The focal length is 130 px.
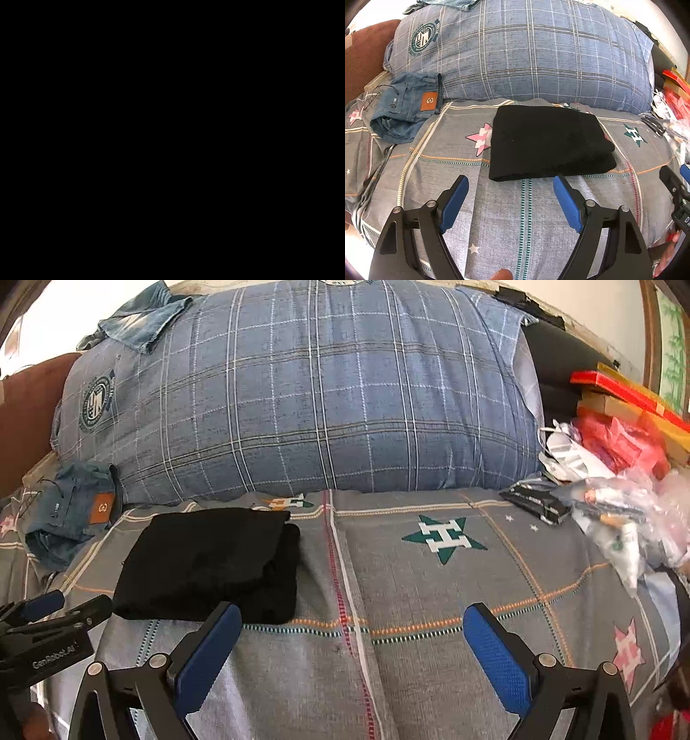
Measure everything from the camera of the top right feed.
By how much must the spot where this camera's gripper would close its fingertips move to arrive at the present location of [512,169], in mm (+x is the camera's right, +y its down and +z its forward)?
(2, 4, 47)

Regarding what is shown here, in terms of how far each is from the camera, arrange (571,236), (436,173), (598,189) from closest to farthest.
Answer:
(571,236) < (598,189) < (436,173)

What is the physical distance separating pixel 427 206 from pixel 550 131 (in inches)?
7.60

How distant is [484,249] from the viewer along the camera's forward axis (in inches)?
5.20

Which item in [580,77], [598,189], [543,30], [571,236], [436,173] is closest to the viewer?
[571,236]

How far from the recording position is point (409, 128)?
0.29m

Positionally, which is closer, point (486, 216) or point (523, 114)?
point (486, 216)

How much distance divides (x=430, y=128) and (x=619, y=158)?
457 millimetres

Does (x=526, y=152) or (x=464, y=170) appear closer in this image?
(x=526, y=152)

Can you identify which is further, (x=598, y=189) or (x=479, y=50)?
(x=479, y=50)

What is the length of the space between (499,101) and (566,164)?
11.52 inches

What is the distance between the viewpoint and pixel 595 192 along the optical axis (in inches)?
7.02

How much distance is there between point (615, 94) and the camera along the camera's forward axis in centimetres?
37.4

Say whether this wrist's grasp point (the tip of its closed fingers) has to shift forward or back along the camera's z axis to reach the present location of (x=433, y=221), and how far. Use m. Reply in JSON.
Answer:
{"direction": "back", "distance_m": 0.076}

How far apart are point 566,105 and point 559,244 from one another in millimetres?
394

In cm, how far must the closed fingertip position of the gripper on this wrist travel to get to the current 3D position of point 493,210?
8.1

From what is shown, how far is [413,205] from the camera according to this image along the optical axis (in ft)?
0.53

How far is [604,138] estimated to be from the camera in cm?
19.6

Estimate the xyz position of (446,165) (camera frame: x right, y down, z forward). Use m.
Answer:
(-0.122, 0.045, 0.223)

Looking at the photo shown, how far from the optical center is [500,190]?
0.634 ft

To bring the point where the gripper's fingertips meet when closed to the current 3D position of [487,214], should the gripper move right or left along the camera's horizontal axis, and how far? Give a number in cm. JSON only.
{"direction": "left", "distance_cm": 3.4}

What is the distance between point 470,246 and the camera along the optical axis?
133 millimetres

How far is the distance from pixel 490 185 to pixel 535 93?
0.33 m

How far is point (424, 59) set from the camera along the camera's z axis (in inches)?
13.07

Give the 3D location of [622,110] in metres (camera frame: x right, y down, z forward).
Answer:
(0.489, -0.135, 0.414)

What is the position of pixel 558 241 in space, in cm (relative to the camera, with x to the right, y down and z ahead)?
(6.4, 13.8, 13.5)

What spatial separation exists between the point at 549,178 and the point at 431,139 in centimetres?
26.9
